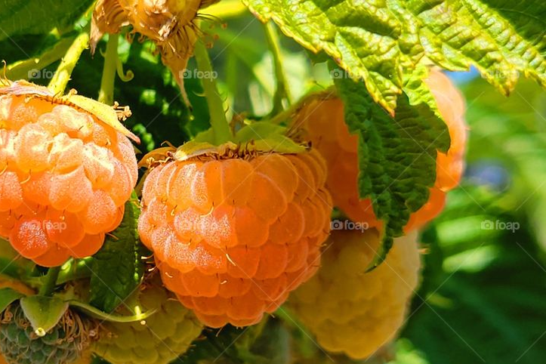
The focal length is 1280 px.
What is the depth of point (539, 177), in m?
0.17
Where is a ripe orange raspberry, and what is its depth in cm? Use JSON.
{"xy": [236, 230], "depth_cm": 12.9}
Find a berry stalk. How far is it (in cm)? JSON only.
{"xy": [212, 97], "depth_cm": 13.7}
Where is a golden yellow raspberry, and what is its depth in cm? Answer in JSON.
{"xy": [358, 293], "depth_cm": 15.0}
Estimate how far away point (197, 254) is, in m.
0.13
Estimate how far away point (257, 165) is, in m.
0.13
